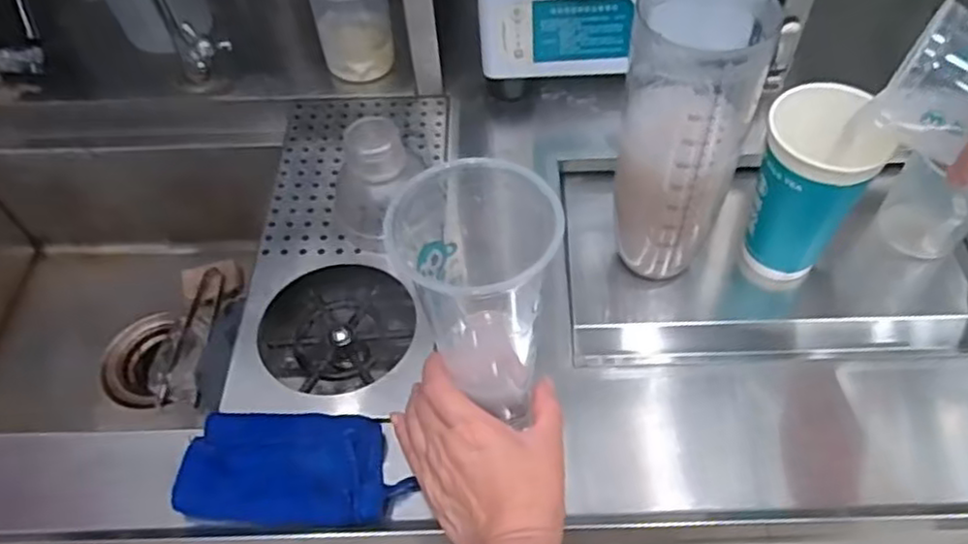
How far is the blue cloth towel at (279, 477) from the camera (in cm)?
43.9
